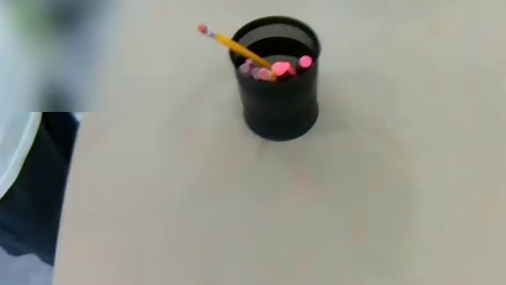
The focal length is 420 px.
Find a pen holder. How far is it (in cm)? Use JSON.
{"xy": [279, 110], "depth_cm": 38.4}
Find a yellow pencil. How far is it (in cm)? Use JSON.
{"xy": [231, 44], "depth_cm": 34.5}
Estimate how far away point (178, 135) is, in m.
0.441
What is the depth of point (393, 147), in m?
0.428
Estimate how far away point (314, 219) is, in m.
0.401
